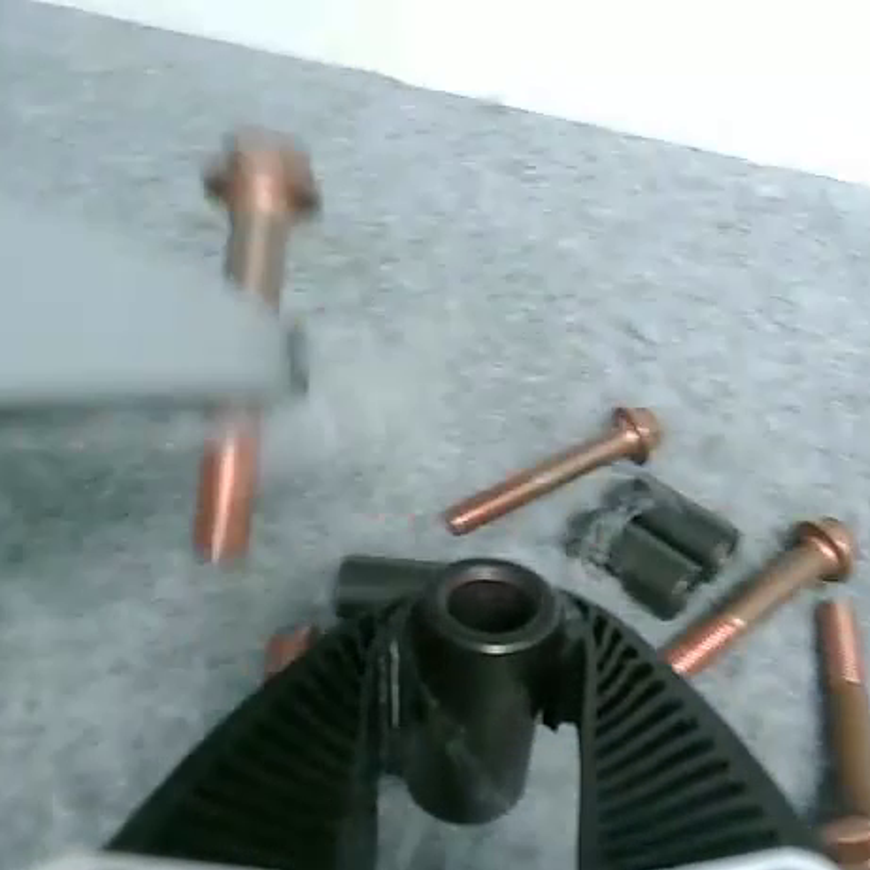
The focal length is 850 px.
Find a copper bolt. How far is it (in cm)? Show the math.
Position in the image: (633, 435)
Opposite edges: (449, 507), (659, 423)
Apparent size = √((659 − 449)² + (507 − 423)²) = 226 px
True size ≈ 7.1 cm
Distance = focal length × true size ÷ apparent size = 850 × 7.1 ÷ 226 = 26.7 cm
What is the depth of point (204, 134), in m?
0.43
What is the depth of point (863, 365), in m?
0.31
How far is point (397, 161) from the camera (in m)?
0.41
